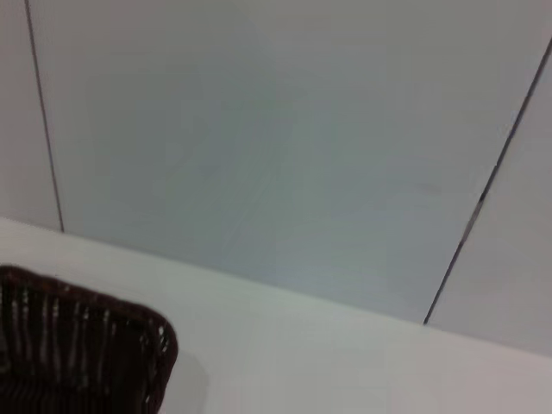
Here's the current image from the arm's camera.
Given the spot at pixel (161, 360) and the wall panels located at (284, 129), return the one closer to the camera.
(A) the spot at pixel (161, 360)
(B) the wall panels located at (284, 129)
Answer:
A
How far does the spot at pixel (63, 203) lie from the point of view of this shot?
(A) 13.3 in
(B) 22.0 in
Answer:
B
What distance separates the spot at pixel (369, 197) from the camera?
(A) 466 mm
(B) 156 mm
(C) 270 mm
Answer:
A
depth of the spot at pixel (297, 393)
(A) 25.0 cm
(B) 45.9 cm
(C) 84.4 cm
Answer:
B
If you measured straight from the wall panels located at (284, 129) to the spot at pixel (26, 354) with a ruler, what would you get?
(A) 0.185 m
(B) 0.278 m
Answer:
B
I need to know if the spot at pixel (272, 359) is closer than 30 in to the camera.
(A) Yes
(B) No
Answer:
A
